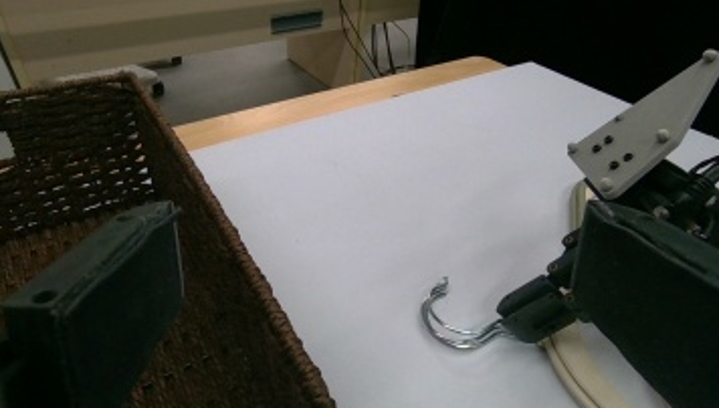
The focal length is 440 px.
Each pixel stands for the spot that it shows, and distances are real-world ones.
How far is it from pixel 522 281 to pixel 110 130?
347mm

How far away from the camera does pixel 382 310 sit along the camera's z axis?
318 mm

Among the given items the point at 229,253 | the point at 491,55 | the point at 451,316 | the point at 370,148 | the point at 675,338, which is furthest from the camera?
the point at 491,55

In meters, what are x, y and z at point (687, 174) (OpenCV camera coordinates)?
(0.164, -0.015, 0.229)

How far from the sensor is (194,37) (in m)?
1.386

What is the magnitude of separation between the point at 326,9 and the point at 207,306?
1.535 meters

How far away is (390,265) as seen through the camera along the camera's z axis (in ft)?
1.156

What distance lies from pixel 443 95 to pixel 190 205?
441 millimetres

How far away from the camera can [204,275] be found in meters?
0.291

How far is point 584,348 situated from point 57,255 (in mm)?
386

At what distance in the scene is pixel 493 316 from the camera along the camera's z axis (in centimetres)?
32.3

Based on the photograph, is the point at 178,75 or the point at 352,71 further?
the point at 178,75

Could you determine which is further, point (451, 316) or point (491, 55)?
point (491, 55)

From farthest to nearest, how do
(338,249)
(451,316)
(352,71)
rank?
(352,71)
(338,249)
(451,316)

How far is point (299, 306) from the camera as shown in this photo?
31.4 cm

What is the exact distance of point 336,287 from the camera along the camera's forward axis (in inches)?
13.01

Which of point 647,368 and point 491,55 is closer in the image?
point 647,368

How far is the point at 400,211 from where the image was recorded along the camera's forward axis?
1.331ft

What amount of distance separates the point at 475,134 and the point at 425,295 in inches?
10.33

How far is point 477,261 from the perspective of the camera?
365 millimetres

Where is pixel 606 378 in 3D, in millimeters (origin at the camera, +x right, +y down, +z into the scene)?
(158, 112, 292)

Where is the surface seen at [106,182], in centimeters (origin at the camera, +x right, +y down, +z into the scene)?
(-21.4, -1.8, 35.5)

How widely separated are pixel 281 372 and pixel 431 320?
16.8 centimetres
